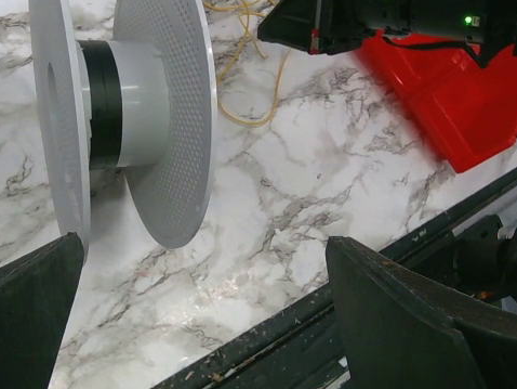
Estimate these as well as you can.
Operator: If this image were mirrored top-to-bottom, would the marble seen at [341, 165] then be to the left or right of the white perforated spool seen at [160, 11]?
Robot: Right
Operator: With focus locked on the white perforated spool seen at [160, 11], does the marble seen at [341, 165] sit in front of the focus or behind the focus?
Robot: Behind the focus
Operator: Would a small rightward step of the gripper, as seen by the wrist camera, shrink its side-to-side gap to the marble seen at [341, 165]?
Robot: Yes
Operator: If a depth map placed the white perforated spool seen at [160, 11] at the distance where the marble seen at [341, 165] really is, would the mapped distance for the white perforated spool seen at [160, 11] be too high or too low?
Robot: Too high
